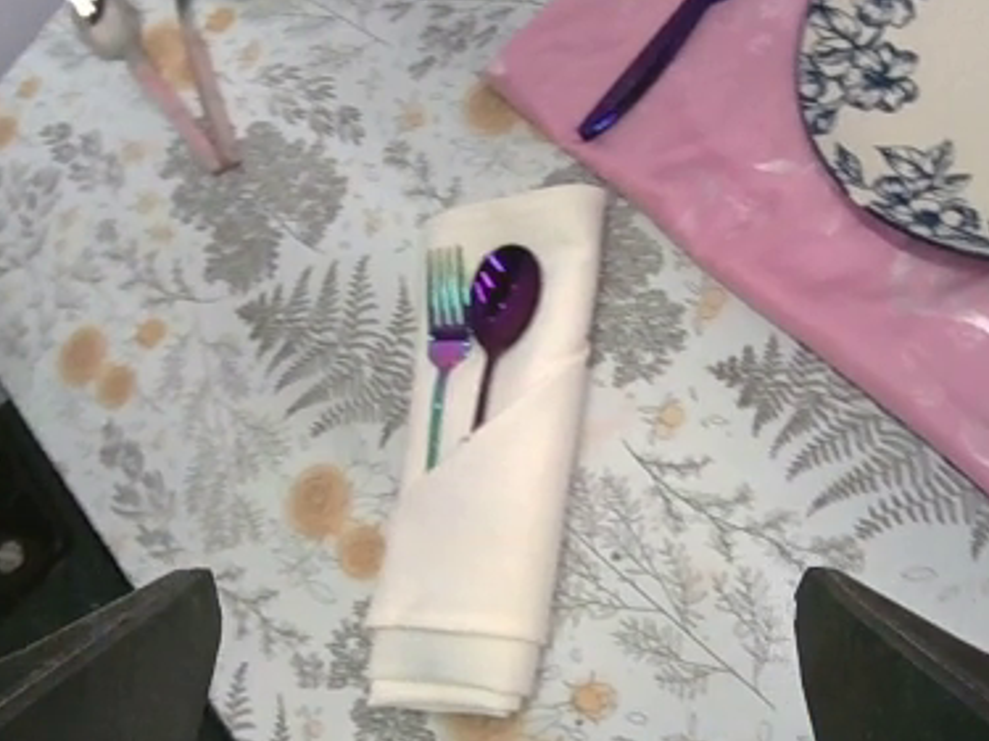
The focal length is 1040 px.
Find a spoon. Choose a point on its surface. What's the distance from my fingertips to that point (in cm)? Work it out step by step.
Where the fingertips would meet: at (503, 596), depth ≈ 14.9 cm
Spoon: at (507, 278), depth ≈ 49.9 cm
Forward = object depth − fingertip depth = 49.9 − 14.9 = 35.0 cm
Right of the fingertips ≈ -0.1 cm
Down from the fingertips ≈ -10.8 cm
Straight-line distance = √(forward² + right² + down²) = √(35.0² + (-0.1)² + (-10.8)²) = 36.6 cm
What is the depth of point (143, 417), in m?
0.61
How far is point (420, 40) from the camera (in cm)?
60.3
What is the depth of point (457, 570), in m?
0.47
